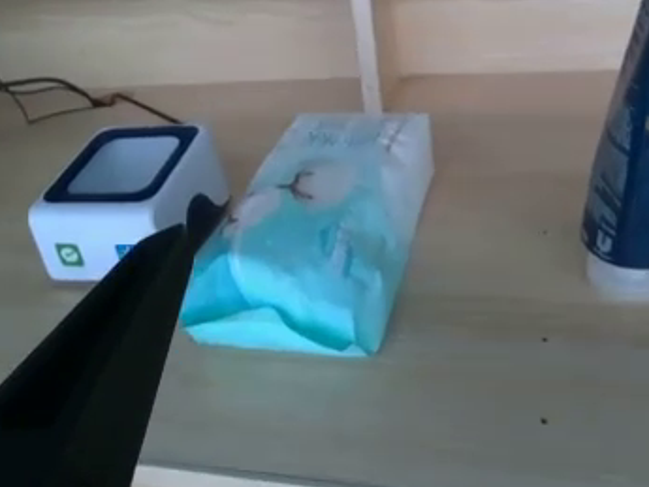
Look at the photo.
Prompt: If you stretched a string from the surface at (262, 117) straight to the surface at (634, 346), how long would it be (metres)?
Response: 0.417 m

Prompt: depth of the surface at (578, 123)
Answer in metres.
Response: 0.497 m

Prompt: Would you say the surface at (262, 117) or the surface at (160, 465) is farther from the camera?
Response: the surface at (262, 117)

